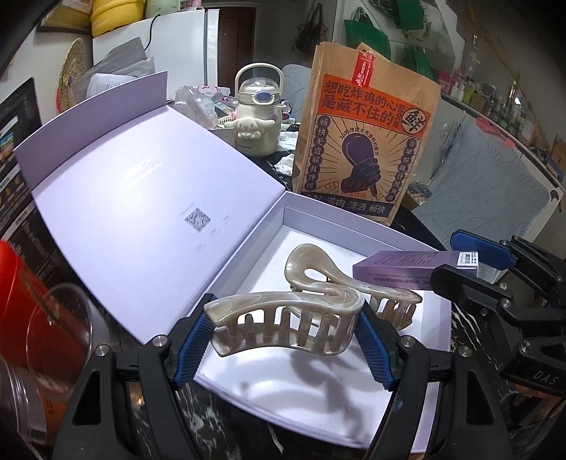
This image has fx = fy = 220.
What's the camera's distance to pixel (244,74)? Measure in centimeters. 31.9 centimeters.
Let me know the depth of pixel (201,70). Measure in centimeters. 61.9 centimeters.
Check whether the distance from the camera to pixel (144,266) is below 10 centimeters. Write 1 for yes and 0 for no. 0
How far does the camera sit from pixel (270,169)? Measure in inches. 15.8 inches.
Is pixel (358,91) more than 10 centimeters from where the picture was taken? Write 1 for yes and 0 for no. 1
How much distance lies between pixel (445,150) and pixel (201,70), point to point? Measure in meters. 1.556 meters.
